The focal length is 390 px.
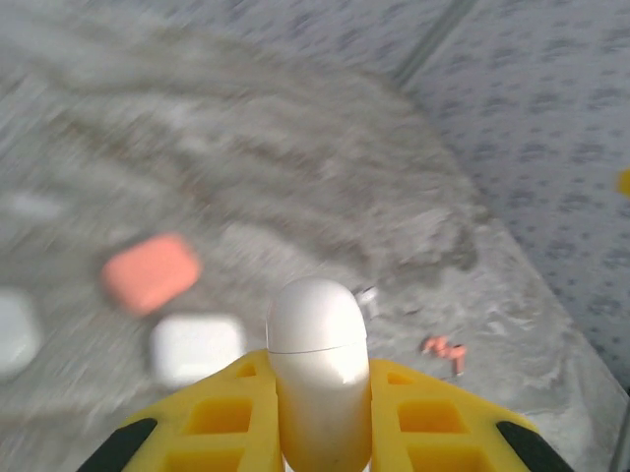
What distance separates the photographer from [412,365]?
1.228ft

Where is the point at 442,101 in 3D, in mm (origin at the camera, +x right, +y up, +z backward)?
(257, 283, -805)

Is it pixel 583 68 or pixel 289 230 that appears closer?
pixel 289 230

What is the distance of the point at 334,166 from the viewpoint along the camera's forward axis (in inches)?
19.27

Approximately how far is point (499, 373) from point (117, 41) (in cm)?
55.2

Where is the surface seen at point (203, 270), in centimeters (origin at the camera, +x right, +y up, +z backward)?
(-9.2, -2.7, -30.4)

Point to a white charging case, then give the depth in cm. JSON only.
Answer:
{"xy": [317, 334], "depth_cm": 7.7}

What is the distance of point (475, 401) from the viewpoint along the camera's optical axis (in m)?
0.069

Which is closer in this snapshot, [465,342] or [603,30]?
[465,342]

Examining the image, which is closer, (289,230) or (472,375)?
(289,230)

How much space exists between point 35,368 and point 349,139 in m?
0.449

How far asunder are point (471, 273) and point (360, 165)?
0.699ft

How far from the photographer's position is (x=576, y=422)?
1.564 feet

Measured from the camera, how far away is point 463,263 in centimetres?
53.8

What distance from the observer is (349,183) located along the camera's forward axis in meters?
0.490

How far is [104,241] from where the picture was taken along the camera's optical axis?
272mm

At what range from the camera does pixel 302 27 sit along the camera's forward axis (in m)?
0.609

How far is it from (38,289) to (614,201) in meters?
0.773
